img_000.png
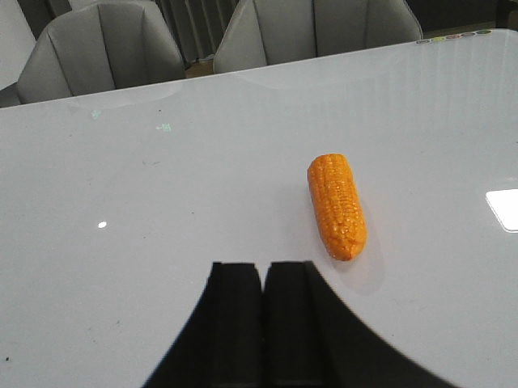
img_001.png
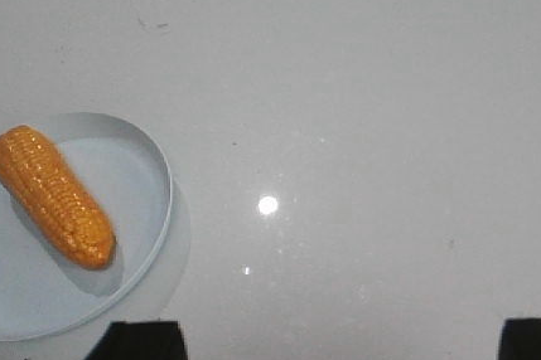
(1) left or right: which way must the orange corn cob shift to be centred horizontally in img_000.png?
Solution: left
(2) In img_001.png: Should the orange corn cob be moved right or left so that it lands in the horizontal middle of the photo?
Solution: right
